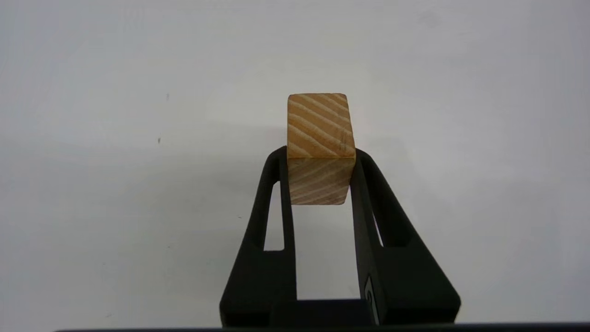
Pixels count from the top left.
**Question:** is there a grain-striped wooden block here
Answer yes or no.
**Answer:** yes

**Question:** From this vantage point, how far off is the spot at pixel (426, 230), in inches? Digits only.
**Answer:** 8.2

